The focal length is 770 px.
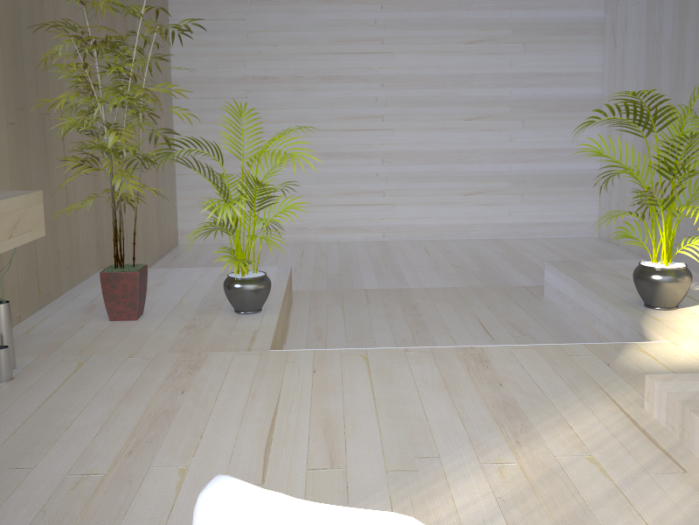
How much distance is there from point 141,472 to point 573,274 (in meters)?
3.53

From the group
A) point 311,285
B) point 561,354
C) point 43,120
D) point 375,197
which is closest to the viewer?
point 561,354

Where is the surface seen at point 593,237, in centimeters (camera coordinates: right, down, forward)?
(266, -27, 838)

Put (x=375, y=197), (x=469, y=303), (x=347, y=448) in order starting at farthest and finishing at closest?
(x=375, y=197), (x=469, y=303), (x=347, y=448)

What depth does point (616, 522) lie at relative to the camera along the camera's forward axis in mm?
2005

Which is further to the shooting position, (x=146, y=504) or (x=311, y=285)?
(x=311, y=285)

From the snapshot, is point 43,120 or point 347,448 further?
point 43,120

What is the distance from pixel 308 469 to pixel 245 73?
6.33 meters

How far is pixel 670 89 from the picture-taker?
6517 mm

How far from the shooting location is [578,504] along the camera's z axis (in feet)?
6.90

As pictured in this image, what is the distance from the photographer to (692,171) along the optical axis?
3811 millimetres

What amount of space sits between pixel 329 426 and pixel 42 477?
0.90 meters

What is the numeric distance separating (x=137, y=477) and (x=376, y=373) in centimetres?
116

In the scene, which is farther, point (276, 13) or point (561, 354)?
point (276, 13)

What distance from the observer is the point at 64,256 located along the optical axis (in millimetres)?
4770

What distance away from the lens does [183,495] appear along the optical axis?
219 cm

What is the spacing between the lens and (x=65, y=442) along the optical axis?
2560 millimetres

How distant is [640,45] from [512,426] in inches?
221

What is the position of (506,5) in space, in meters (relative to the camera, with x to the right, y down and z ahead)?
(1.64, -2.69, 7.97)

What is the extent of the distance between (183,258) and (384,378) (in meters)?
4.69

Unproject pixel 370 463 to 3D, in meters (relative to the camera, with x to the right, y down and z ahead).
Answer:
(0.07, 0.60, 2.37)

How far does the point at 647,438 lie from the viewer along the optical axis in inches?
98.9

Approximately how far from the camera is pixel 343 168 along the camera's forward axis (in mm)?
8236
